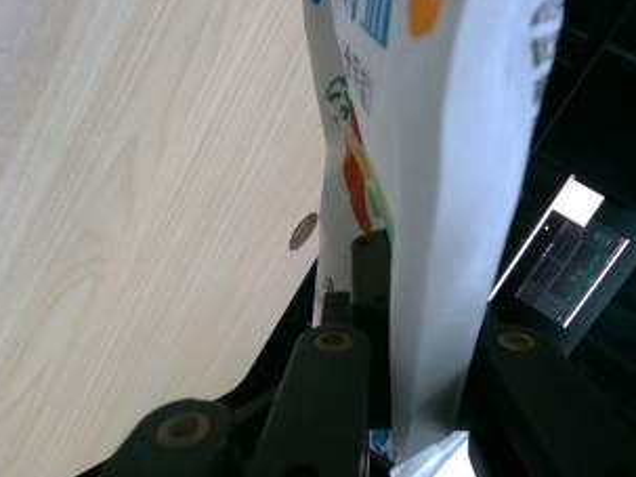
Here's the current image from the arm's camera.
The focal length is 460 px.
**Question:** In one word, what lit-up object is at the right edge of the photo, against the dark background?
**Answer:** Screen

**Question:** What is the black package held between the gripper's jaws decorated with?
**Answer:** The package is white, with pictured peppers or vegetables

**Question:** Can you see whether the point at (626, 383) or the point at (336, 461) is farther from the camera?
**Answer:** The point at (626, 383) is further away.

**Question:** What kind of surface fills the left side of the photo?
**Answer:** Light wood-grain surface

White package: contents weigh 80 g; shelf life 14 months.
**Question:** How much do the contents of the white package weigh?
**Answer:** 80 g

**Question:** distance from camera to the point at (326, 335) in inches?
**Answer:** Close to 3.0 inches.

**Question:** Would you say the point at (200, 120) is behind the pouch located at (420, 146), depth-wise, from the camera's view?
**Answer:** Yes.

